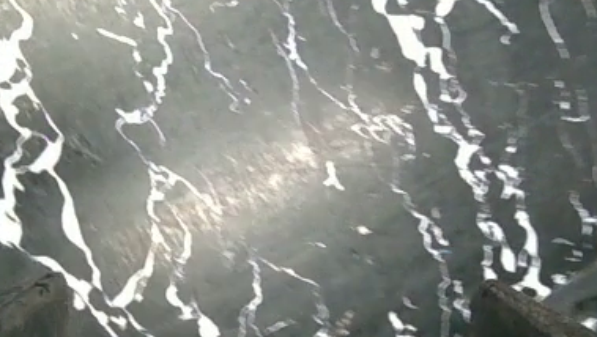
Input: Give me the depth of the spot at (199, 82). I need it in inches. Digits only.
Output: 12.8
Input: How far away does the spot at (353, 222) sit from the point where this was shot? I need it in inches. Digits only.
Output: 14.3
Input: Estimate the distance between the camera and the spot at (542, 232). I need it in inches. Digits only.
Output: 16.3
